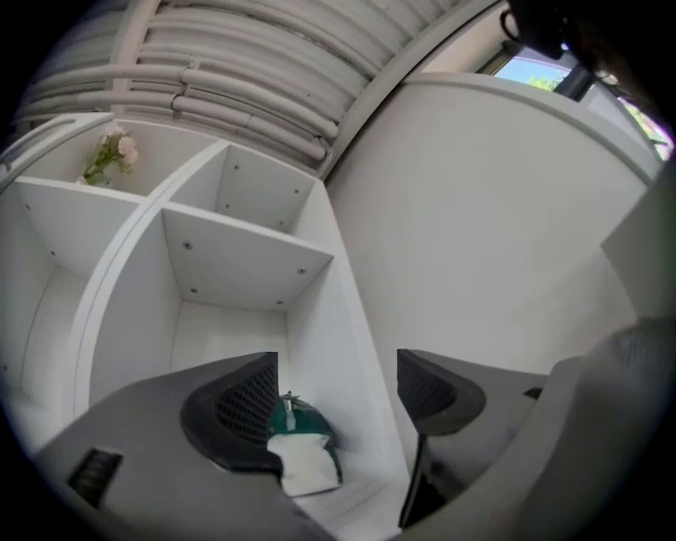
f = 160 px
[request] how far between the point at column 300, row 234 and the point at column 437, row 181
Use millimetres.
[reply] 534 millimetres
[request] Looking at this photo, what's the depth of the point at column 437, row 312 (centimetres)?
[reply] 42.6 centimetres
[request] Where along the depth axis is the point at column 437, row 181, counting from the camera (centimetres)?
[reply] 49.5 centimetres
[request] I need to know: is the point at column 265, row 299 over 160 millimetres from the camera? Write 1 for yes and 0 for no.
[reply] 1
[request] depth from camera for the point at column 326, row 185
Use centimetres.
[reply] 122.6 centimetres
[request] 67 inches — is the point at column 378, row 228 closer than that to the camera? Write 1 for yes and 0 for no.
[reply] 1
